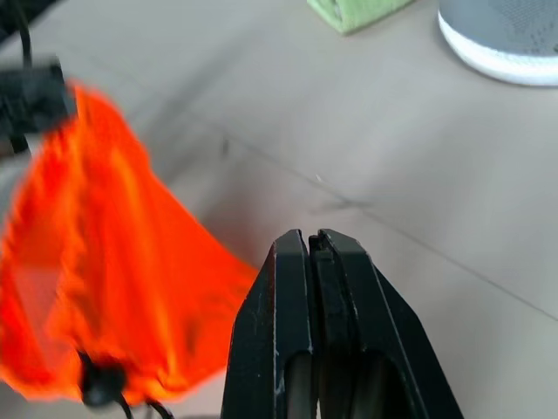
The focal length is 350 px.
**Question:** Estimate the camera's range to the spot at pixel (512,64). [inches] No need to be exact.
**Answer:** 12

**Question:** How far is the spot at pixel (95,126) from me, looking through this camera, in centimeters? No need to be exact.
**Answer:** 16

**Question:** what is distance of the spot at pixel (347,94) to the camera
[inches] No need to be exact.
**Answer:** 14

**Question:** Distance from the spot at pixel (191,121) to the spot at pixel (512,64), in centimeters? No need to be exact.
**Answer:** 31

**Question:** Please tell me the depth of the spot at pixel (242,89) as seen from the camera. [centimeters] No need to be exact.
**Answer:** 38

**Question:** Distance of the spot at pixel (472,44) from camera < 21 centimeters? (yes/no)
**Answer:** no

